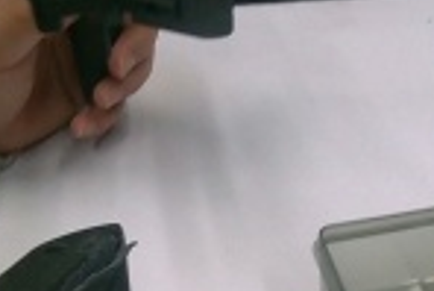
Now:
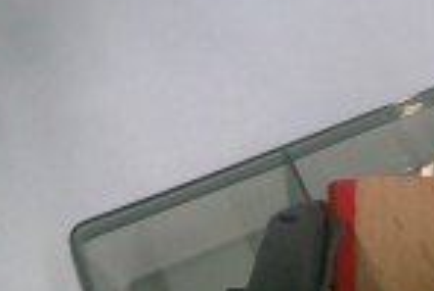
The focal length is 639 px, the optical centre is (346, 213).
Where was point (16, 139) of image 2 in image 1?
[247, 206]
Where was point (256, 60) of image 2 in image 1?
[422, 180]
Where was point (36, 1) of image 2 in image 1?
[265, 130]
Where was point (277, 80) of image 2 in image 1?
out of view
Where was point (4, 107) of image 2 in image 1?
[240, 187]
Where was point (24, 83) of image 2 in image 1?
[255, 175]
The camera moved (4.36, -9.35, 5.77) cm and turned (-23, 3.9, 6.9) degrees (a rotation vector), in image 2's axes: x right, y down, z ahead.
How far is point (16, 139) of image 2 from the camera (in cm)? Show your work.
In image 1: (247, 206)
Lens distortion: small
Corrected for the turn = (247, 206) rotated by (23, -3.9, -6.9) degrees = (174, -51)
Shift in y = -51 - 139 = -190 px
Pixels from centre = -51 - 213 = -264 px
Depth = (focal length × move down - pixels from centre × move ahead) / shift = (639 × (-9.35) - (-264) × 5.77) / (-190) = (-5974.65 - (-1523.28)) / (-190) = -4451.37 / (-190) = 23.4 cm
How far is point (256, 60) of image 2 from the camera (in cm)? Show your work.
In image 1: (422, 180)
Lens distortion: small
Corrected for the turn = (422, 180) rotated by (23, -3.9, -6.9) degrees = (362, -104)
Shift in y = -104 - 60 = -164 px
Pixels from centre = -104 - 213 = -317 px
Depth = (focal length × move down - pixels from centre × move ahead) / shift = (639 × (-9.35) - (-317) × 5.77) / (-164) = (-5974.65 - (-1829.09)) / (-164) = -4145.56 / (-164) = 25.3 cm
